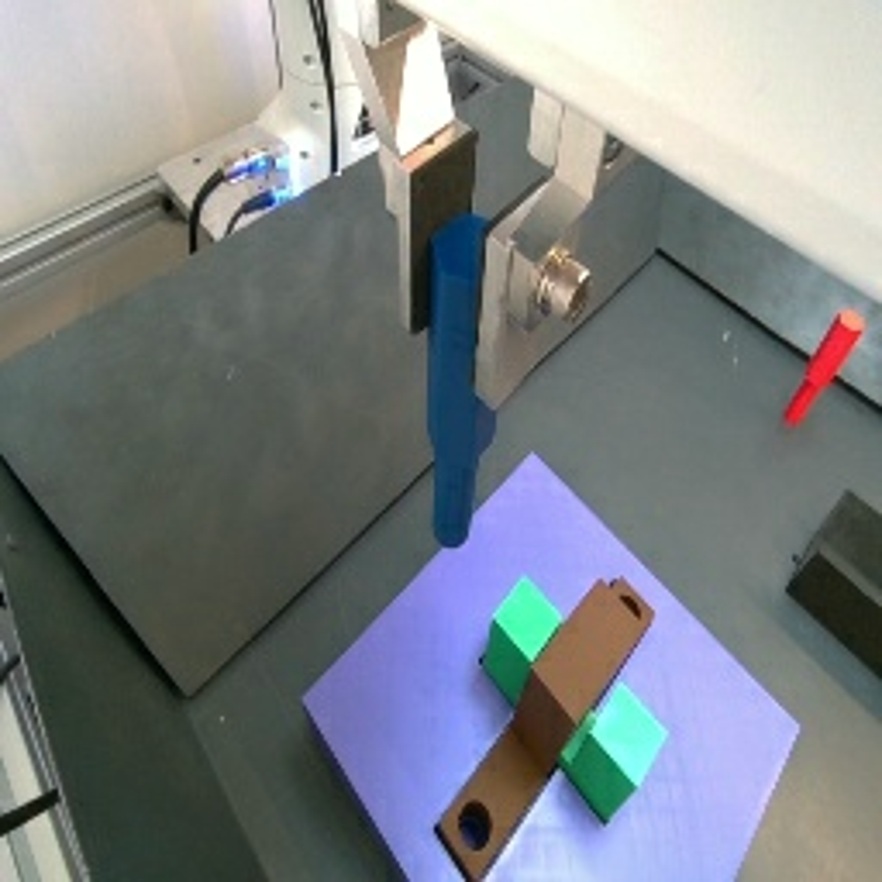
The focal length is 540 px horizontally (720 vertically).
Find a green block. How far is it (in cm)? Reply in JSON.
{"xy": [618, 745], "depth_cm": 28.3}
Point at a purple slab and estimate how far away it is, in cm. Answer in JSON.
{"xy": [408, 711], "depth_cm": 34.2}
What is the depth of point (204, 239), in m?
0.672
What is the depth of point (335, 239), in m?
0.442
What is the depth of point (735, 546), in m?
0.476
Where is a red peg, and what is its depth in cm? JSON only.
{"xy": [845, 329], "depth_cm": 47.6}
